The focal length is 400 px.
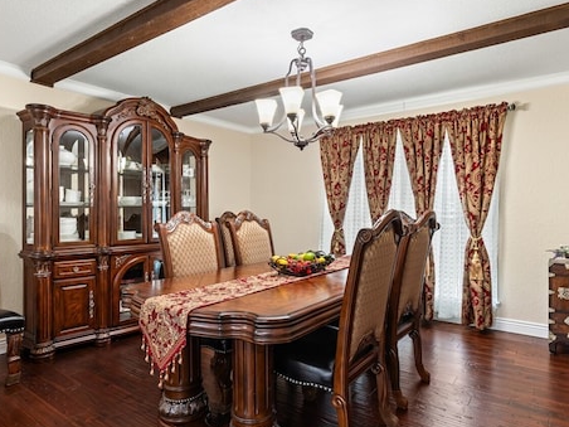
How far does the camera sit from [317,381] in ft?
5.87

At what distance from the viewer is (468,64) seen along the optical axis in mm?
3249

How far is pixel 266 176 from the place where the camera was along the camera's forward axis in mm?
5470

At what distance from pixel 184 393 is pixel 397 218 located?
143cm

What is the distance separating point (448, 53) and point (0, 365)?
394 centimetres

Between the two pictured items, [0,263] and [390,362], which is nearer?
[390,362]

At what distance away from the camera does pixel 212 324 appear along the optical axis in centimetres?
169

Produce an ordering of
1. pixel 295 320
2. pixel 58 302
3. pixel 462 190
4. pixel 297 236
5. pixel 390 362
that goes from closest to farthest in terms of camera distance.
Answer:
pixel 295 320 < pixel 390 362 < pixel 58 302 < pixel 462 190 < pixel 297 236

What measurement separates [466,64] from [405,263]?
6.43 ft

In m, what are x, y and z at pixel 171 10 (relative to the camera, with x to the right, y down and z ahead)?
(-0.60, -1.08, 2.16)

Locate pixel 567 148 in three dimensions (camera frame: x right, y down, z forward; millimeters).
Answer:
(2453, -567, 3472)

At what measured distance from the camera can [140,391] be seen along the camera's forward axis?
2.54 m

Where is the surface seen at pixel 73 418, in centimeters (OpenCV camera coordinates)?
(-116, 113, 220)

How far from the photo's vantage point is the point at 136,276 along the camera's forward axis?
3.76 m

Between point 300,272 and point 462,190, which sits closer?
point 300,272

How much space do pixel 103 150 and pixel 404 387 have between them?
3020 mm

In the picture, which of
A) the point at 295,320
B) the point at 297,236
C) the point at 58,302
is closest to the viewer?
the point at 295,320

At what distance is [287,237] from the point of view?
5.25m

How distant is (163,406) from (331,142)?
339 cm

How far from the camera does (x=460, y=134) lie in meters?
3.87

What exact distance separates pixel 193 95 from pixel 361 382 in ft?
10.2

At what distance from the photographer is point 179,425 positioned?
2.08 meters

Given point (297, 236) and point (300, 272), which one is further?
point (297, 236)
